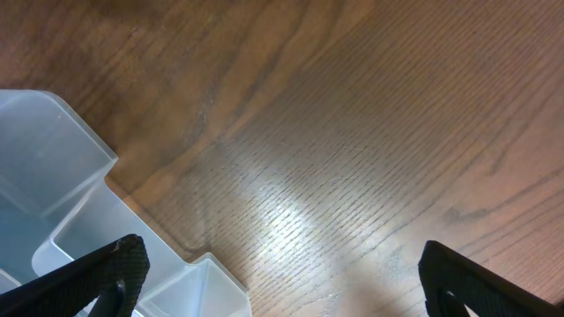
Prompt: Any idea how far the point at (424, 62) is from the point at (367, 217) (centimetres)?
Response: 13.1 centimetres.

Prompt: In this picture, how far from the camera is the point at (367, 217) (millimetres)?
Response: 245 millimetres.

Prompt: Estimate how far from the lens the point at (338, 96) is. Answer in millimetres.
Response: 210 millimetres.

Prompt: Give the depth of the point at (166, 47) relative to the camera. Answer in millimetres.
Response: 186 millimetres.

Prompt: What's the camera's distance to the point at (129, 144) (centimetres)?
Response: 20.2 centimetres.

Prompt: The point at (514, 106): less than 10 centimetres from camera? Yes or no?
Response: No.

